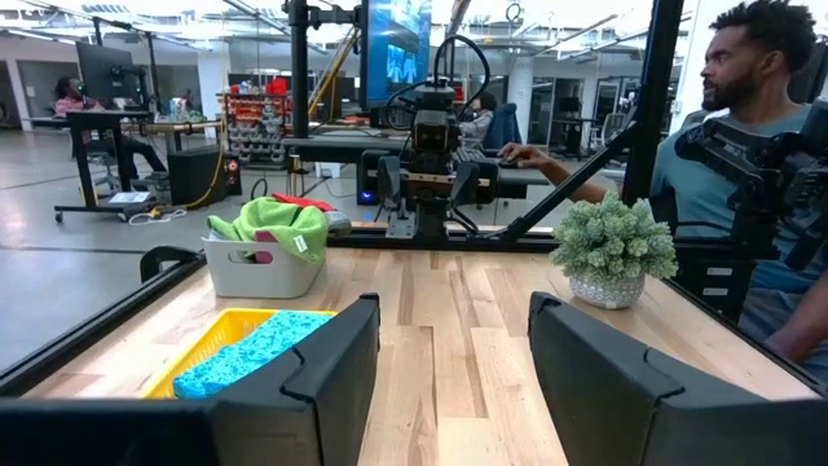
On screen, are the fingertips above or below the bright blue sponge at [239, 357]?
above
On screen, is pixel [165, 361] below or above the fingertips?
below
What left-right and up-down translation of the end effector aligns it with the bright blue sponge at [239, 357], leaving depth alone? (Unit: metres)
0.139 to the left, 0.129 down
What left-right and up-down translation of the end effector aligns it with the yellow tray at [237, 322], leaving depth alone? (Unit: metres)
0.178 to the left, 0.152 down
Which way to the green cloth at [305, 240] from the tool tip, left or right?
left
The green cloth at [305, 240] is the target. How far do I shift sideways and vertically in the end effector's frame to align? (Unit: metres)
0.150 to the left, 0.126 down
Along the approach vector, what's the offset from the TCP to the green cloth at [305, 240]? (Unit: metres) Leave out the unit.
0.391
